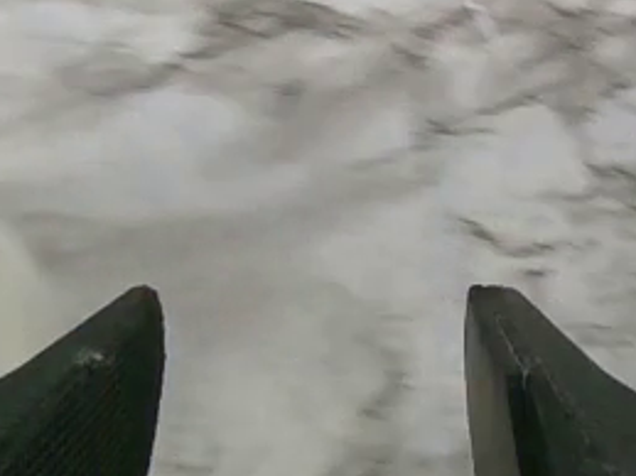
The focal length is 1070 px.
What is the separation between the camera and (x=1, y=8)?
0.254 meters

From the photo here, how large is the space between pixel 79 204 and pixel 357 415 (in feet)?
0.298

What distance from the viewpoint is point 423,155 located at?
0.283 meters

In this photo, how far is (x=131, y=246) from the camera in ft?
0.875

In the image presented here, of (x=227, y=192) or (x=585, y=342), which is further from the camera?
(x=585, y=342)

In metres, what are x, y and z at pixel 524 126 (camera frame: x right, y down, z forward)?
(0.057, -0.031, 0.289)

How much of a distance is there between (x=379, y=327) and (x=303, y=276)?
25 millimetres

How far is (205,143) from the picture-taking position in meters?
0.268

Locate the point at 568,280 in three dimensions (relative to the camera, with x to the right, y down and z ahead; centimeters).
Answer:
(7.0, 1.2, 29.6)

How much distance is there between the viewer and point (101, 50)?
0.260m

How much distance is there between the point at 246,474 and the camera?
0.916 feet

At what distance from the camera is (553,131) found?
11.45 inches

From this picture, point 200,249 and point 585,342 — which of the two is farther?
point 585,342

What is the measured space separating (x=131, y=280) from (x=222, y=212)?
2.8 cm

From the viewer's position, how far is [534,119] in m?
0.289

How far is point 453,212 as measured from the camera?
28.6 cm

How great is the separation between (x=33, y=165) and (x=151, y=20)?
0.045m

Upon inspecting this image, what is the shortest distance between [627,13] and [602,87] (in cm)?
2.2

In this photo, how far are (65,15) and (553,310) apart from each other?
0.152 metres

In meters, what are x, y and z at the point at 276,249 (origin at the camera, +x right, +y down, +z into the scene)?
(-0.010, 0.002, 0.275)
